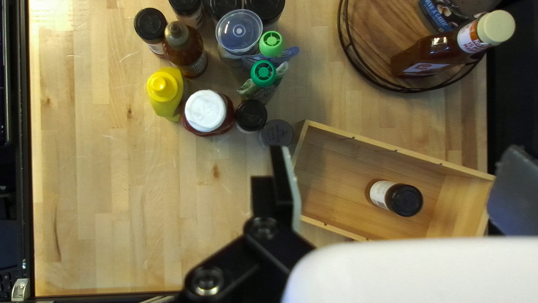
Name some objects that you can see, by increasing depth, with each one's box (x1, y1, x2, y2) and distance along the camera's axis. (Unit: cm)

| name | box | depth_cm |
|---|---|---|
| yellow mustard bottle | [147, 67, 185, 121] | 47.2 |
| spice jar | [182, 90, 235, 136] | 47.7 |
| spice jar | [164, 21, 207, 77] | 48.1 |
| clear plastic container | [216, 9, 263, 56] | 49.1 |
| spice jar | [134, 8, 167, 57] | 51.3 |
| spice jar | [258, 119, 293, 148] | 51.6 |
| spice jar | [236, 100, 268, 134] | 51.9 |
| spice jar | [368, 180, 423, 217] | 52.0 |
| wooden box | [293, 121, 495, 240] | 62.2 |

